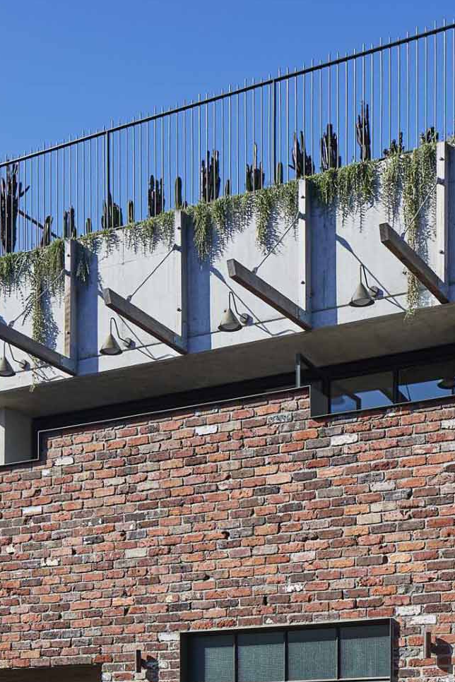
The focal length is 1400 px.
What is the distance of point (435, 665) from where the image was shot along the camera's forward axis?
40.2ft

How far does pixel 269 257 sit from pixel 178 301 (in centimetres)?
142

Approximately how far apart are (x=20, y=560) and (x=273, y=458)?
3.33 m

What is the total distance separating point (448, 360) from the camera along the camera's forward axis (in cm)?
1748

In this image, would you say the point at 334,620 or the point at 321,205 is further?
the point at 321,205

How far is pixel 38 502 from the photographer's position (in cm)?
1522

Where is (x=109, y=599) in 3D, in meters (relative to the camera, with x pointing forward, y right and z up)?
(14.40, -1.22, -2.69)

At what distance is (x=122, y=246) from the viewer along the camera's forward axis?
19303mm

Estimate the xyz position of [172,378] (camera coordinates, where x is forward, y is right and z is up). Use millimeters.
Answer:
(19205, -757, -523)

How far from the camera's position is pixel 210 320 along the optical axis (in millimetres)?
18292

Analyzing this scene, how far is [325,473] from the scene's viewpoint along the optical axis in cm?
1335

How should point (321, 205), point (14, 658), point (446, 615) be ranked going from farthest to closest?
point (321, 205)
point (14, 658)
point (446, 615)

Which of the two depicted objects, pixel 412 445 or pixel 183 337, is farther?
pixel 183 337

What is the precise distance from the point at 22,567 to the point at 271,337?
14.8ft

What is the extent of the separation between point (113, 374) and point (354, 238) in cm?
390

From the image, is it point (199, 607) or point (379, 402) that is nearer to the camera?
point (199, 607)

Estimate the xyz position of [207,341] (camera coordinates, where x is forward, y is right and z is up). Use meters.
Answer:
(18.27, -0.26, -0.01)

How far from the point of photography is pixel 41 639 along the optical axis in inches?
582

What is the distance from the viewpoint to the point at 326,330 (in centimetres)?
1731

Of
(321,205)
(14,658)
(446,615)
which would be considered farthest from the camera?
(321,205)

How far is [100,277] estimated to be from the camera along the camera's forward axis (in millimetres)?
19397

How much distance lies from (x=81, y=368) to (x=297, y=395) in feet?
20.3

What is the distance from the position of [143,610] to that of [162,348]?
204 inches
